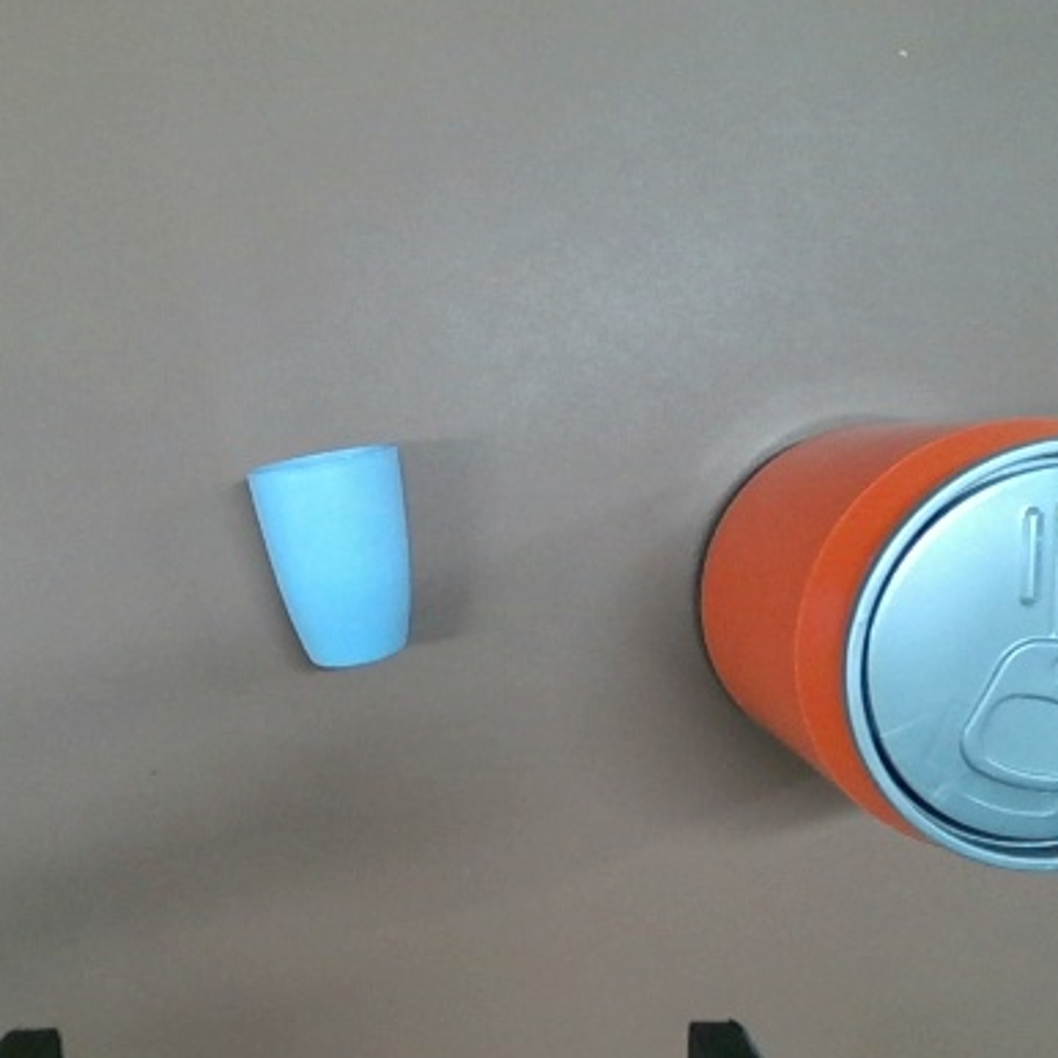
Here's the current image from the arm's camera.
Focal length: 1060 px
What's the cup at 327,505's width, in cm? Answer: 6.8
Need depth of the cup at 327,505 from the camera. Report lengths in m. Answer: 0.512
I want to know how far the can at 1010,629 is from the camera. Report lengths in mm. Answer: 391
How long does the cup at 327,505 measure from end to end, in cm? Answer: 11.1
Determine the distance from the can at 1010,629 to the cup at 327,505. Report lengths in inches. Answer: 11.8
